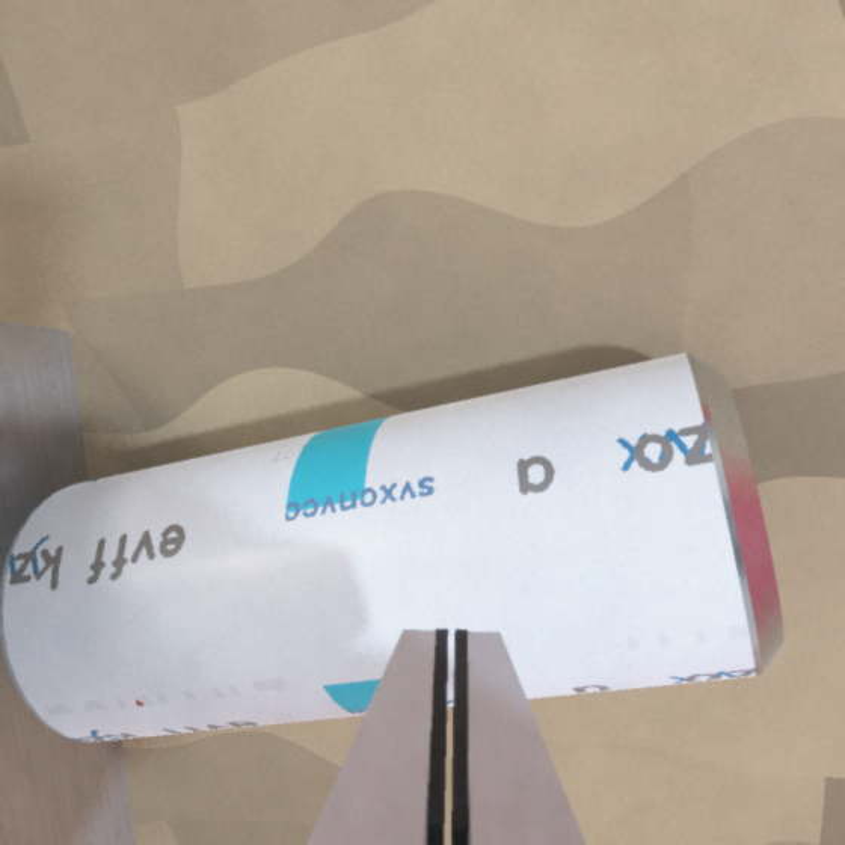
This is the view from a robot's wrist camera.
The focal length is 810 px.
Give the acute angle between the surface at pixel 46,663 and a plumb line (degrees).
75
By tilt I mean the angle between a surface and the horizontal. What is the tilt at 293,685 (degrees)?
8
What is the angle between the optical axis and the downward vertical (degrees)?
29
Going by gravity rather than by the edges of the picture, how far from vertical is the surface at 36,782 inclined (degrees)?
0
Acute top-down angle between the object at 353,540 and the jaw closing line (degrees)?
18
